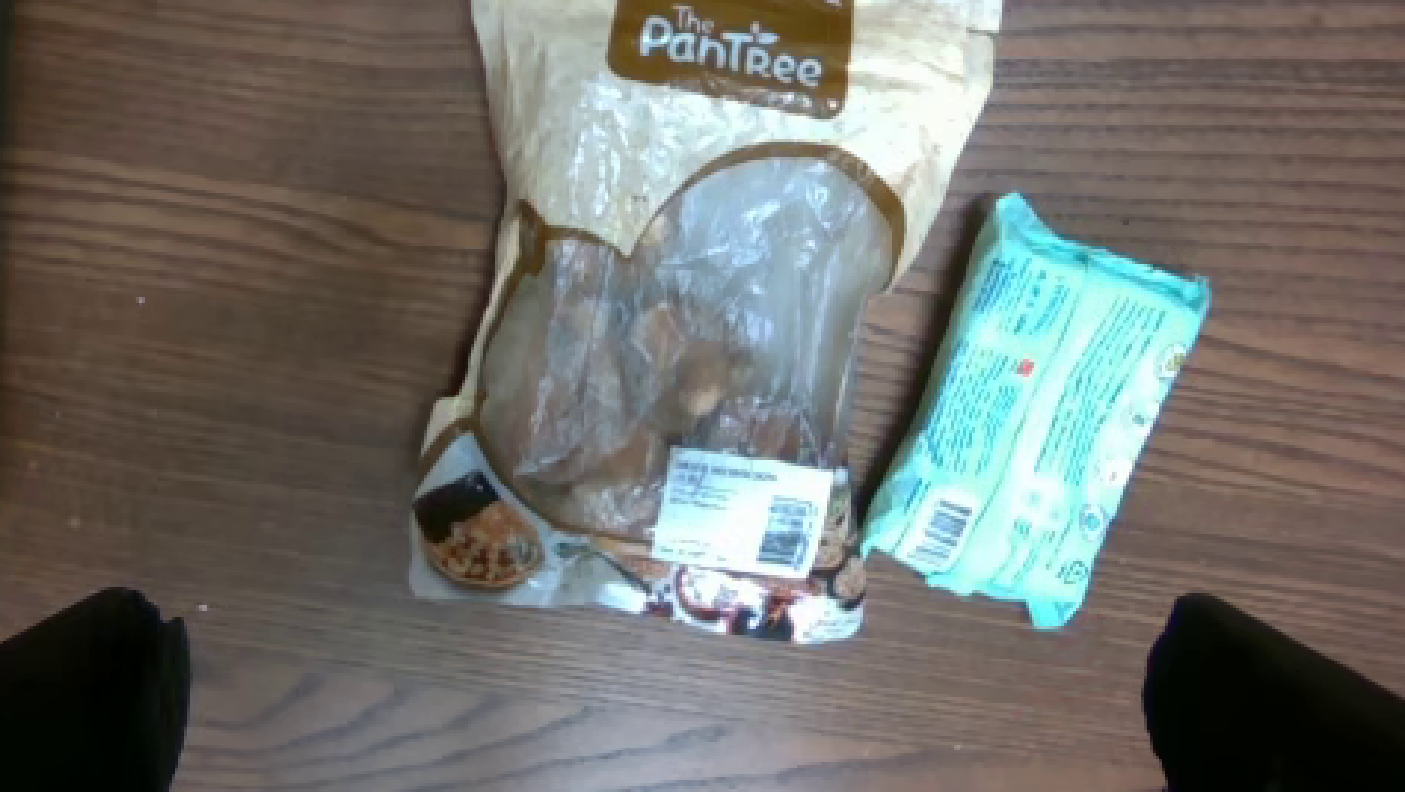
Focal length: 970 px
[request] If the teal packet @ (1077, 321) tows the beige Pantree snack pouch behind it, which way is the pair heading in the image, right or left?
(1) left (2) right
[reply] 2
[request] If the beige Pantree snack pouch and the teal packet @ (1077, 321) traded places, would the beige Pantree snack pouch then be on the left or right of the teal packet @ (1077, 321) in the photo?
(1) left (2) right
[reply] 2
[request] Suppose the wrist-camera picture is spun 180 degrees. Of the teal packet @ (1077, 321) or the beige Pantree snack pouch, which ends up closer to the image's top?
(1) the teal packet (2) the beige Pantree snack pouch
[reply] 1
